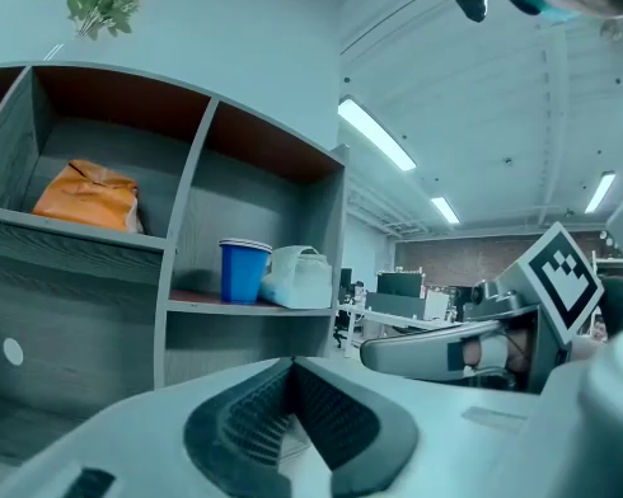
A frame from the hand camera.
pixel (x=361, y=167) vs pixel (x=368, y=310) depth delta (centimeters): 38.1
pixel (x=308, y=165) vs pixel (x=205, y=268) depth delta (centimeters): 7.1
pixel (x=370, y=196) vs pixel (x=272, y=132) depth delta (centimeters): 317.2
camera range to the cup at (x=246, y=271) (centimeters): 24.5
distance camera to pixel (x=192, y=272) (centimeters): 29.4
